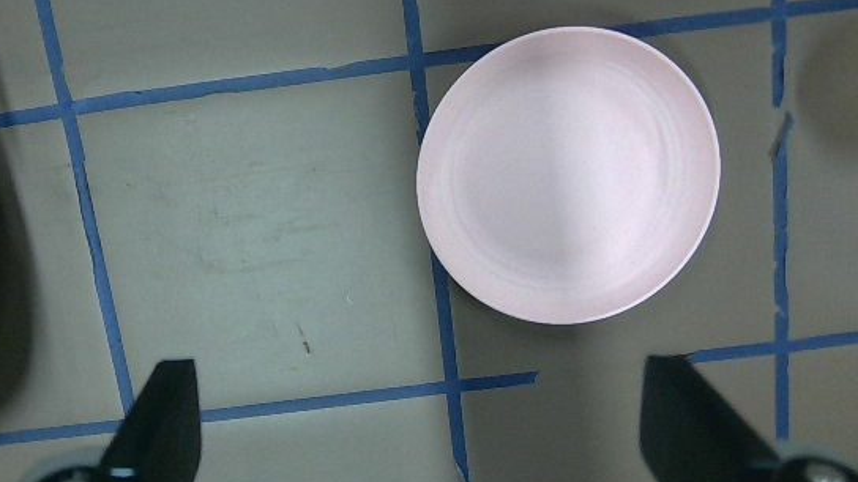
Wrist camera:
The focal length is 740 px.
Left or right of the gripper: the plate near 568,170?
Right

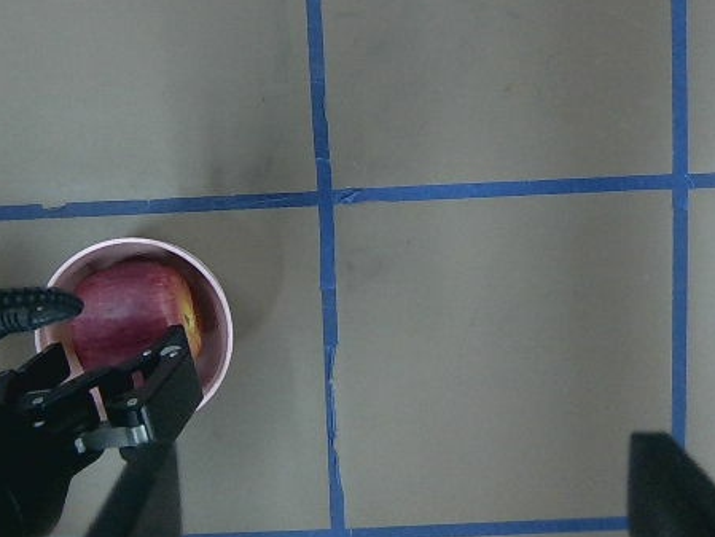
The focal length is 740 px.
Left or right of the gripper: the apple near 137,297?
Left

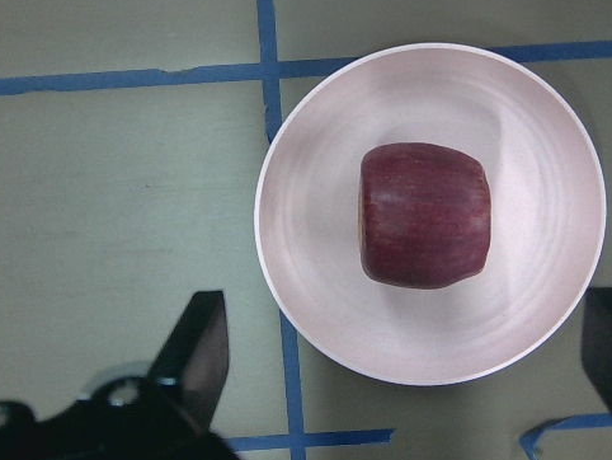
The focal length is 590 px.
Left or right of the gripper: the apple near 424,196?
Right

